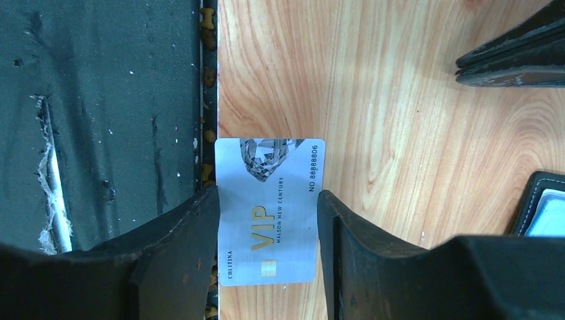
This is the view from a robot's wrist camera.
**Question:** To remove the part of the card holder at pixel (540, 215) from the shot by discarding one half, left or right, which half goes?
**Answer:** Right

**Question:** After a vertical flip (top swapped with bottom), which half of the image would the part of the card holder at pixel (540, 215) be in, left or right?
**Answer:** Right

